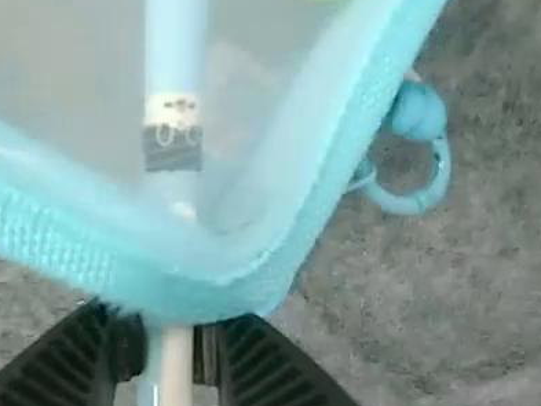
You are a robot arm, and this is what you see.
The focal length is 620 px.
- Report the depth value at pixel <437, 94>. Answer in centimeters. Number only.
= 18.4
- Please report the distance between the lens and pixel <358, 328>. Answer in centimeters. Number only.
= 21.4
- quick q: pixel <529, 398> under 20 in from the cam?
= Yep
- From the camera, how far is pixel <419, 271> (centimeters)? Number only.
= 20.7
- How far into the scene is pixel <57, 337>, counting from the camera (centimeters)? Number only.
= 10.3
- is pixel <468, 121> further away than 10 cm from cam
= Yep
